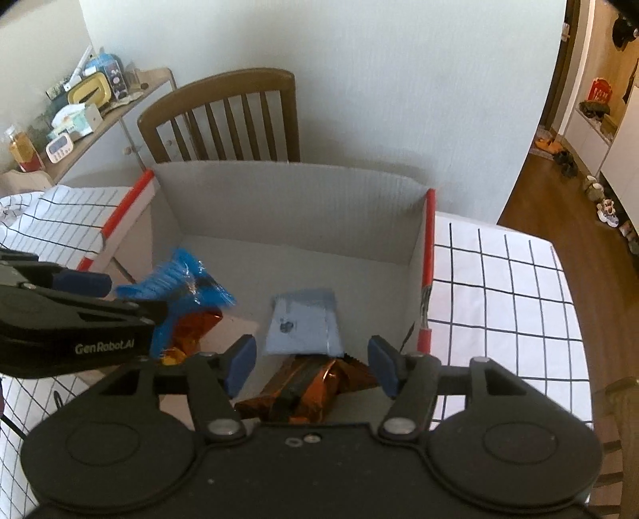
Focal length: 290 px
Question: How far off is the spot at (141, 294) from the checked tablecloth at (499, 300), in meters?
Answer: 0.321 m.

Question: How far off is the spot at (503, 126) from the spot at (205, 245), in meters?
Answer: 0.985 m.

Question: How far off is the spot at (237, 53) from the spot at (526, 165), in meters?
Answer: 1.968 m.

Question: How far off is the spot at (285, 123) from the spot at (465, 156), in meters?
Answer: 0.633 m.

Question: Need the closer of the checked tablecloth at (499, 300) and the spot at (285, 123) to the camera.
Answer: The checked tablecloth at (499, 300).

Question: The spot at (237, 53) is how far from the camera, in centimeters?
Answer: 73.5 cm.

